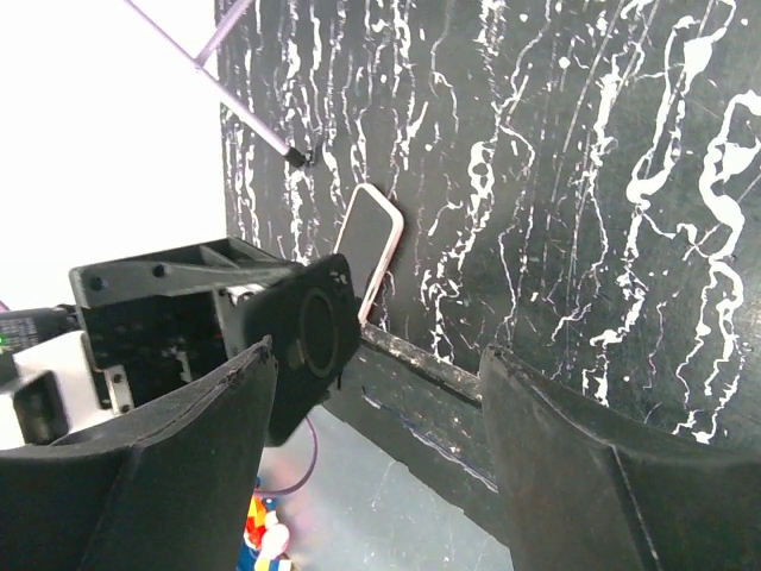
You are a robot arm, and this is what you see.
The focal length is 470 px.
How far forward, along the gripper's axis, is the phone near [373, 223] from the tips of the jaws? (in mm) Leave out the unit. 286
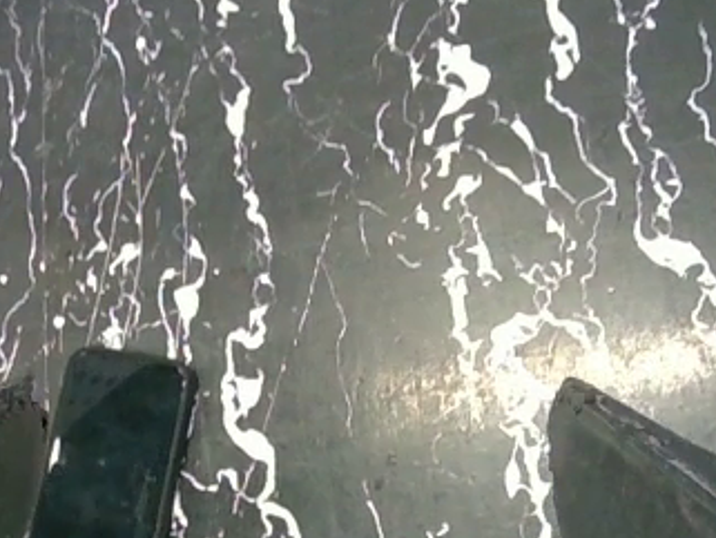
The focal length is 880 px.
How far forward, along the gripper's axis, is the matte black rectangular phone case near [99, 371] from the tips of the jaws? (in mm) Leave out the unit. 190
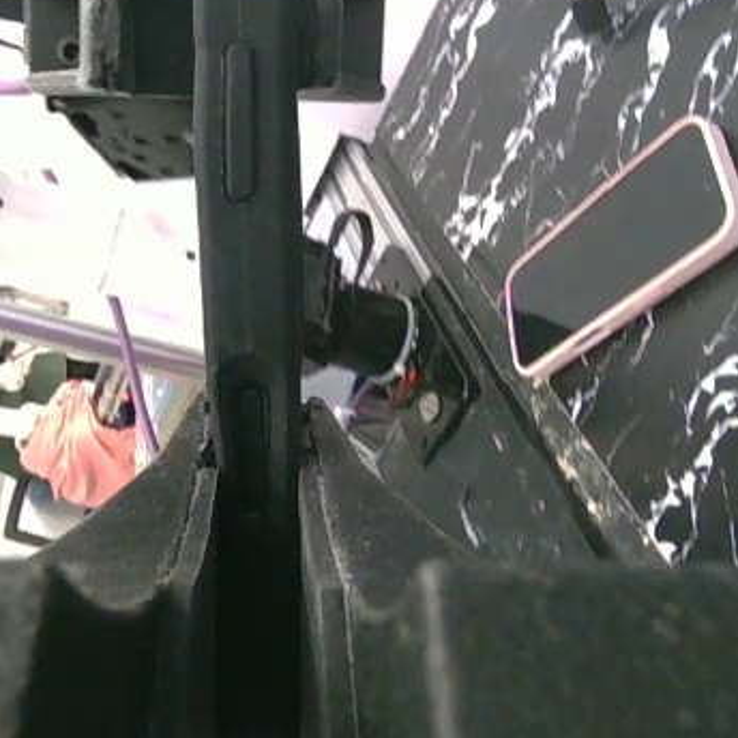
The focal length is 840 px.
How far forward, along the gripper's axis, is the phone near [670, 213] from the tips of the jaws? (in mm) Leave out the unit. 207
